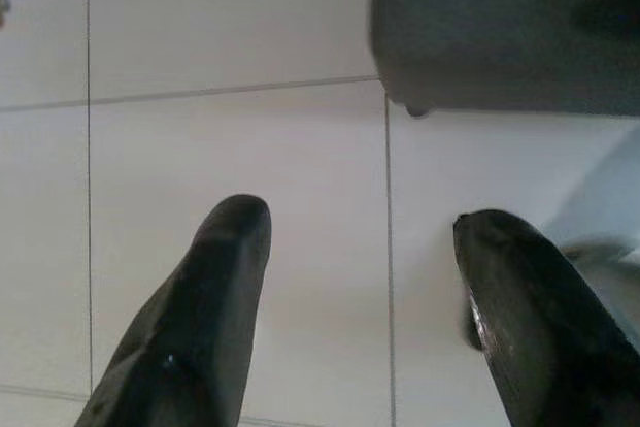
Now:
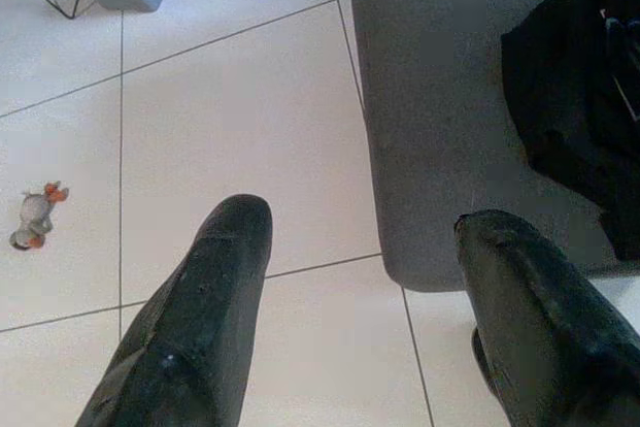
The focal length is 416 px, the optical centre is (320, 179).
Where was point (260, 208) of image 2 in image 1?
on the gripper
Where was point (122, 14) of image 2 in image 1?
out of view
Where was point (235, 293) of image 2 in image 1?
on the gripper
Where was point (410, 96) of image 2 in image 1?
out of view
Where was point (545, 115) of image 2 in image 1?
out of view
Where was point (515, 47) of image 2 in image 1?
out of view
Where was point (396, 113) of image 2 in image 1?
out of view
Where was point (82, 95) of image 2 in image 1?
out of view
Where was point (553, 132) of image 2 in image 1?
out of view
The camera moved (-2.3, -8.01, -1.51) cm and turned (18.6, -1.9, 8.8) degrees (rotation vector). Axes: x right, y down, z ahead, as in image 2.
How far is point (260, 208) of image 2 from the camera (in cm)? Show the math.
Same point in image 1: it moves with the camera, so can't triangulate
Depth ≈ 9.7 cm
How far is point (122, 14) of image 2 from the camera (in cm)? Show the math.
Same point in image 1: out of view, so can't triangulate
Depth ≈ 114.6 cm
